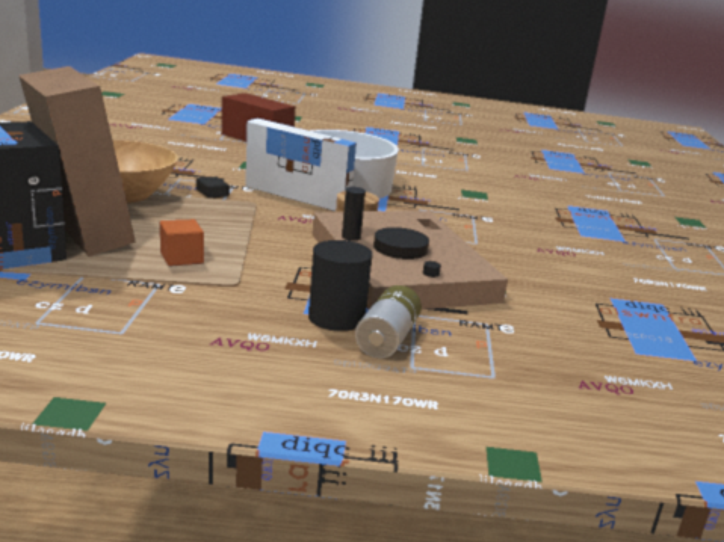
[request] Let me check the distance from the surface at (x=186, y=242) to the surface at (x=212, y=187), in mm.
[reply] 179
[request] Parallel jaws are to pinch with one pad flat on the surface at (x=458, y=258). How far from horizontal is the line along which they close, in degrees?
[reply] 90
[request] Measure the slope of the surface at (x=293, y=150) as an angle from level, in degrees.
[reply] 90
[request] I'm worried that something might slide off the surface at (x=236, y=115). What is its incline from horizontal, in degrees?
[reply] 90
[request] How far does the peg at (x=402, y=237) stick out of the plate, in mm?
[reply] 11
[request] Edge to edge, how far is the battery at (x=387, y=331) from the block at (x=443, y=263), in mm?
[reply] 10
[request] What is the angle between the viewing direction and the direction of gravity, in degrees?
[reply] 66
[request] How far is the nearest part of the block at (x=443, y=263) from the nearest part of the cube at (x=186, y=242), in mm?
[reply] 113
